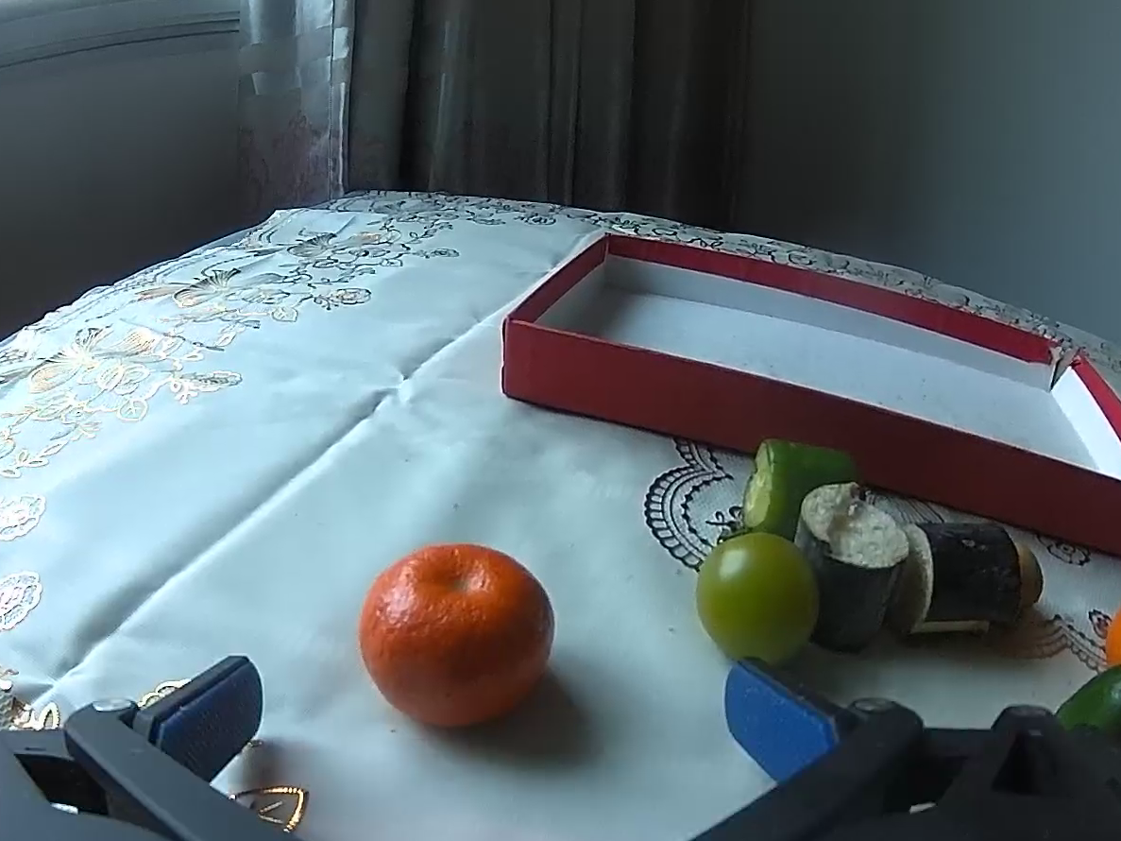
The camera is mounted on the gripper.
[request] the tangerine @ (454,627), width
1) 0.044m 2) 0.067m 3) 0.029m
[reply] 1
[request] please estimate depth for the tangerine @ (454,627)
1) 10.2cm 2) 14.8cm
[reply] 2
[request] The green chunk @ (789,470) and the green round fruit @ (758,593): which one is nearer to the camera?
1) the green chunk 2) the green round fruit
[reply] 2
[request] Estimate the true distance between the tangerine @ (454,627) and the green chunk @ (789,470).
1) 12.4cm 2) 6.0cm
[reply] 1
